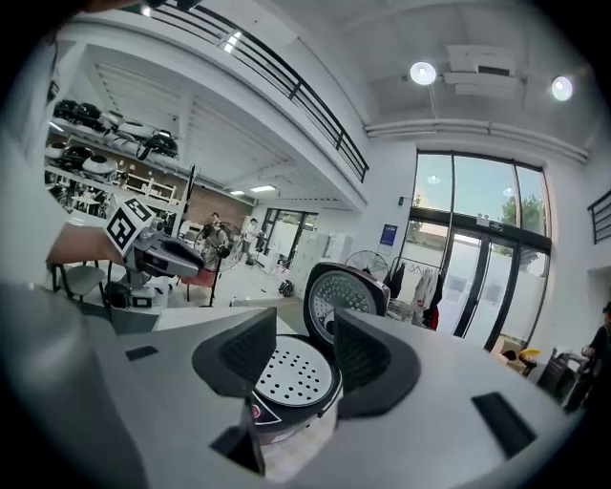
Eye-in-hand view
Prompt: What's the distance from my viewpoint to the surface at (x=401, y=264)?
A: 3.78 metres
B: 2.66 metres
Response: B

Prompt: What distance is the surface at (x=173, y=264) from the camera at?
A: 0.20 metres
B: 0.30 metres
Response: A

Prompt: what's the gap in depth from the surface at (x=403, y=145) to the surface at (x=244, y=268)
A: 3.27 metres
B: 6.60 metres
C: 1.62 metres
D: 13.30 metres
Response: C

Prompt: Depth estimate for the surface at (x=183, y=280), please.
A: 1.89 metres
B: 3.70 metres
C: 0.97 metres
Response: A

